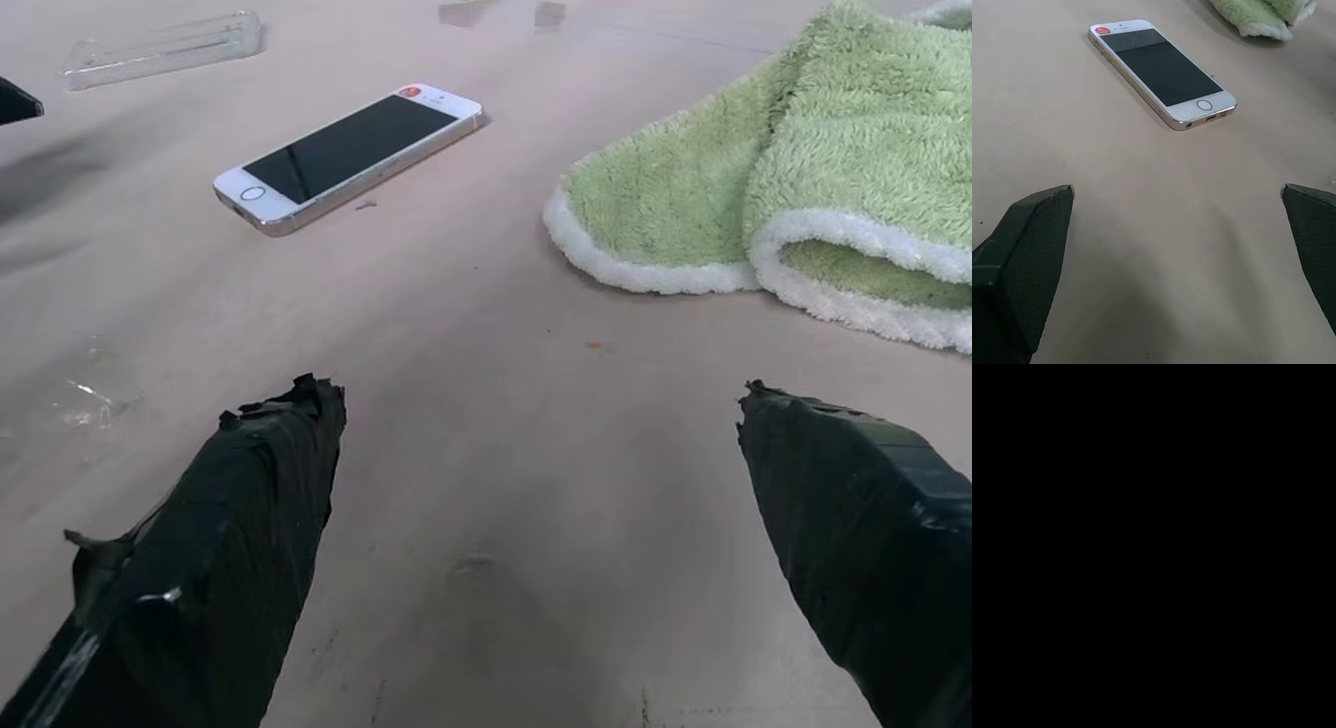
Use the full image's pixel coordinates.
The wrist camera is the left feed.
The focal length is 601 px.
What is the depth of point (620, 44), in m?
0.30
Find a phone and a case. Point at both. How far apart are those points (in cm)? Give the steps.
Phone: pixel (346, 155), depth ≈ 25.8 cm
Case: pixel (164, 47), depth ≈ 39.7 cm
Difference in the image plane ≈ 19.6 cm
Depth difference = 39.7 - 25.8 = 13.9 cm
Straight-line distance = sqrt(difference in the image plane^2 + depth difference^2) = sqrt(19.6^2 + 13.9^2) = 24.0 cm
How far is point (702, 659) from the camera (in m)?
0.11
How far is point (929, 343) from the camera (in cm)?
15.0
